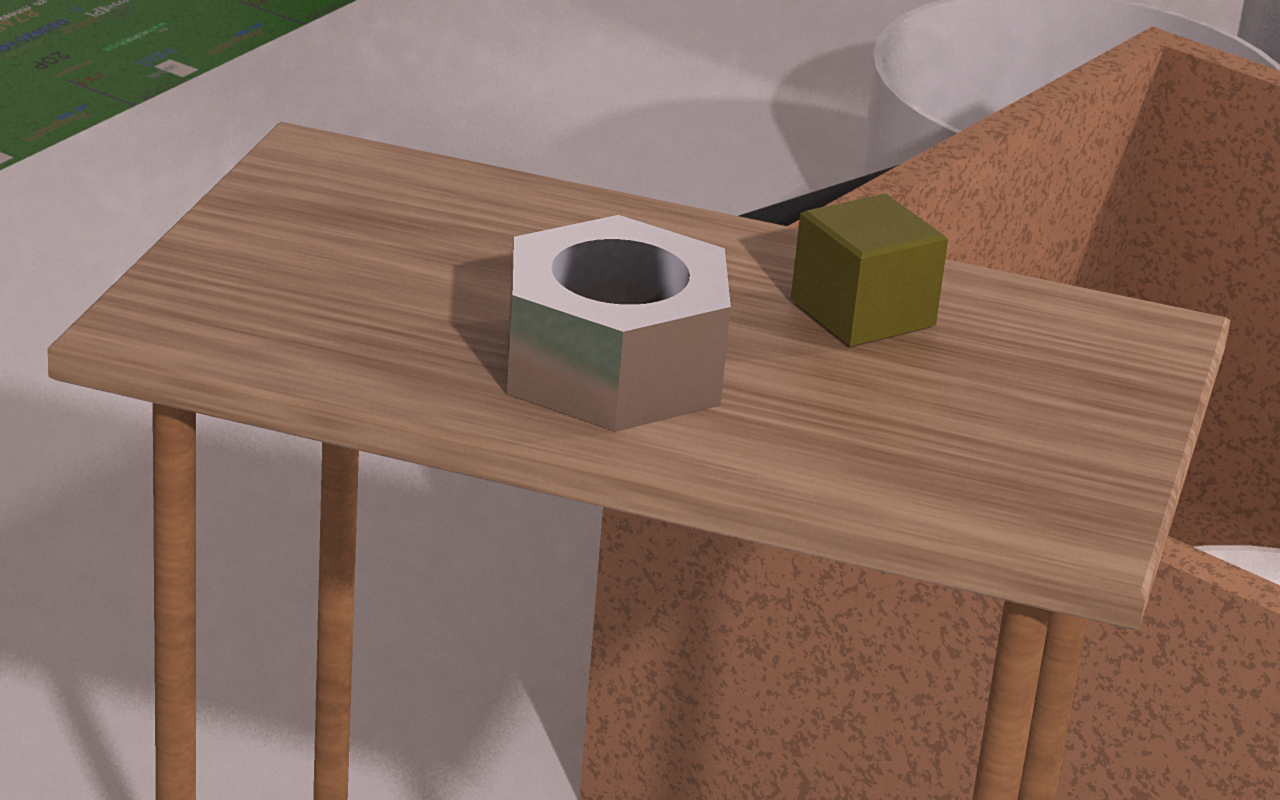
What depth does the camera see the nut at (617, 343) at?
Estimated at 20.7 inches.
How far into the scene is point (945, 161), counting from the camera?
About 37.3 inches.
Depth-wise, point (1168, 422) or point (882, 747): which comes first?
Point (1168, 422) is nearer the lens.
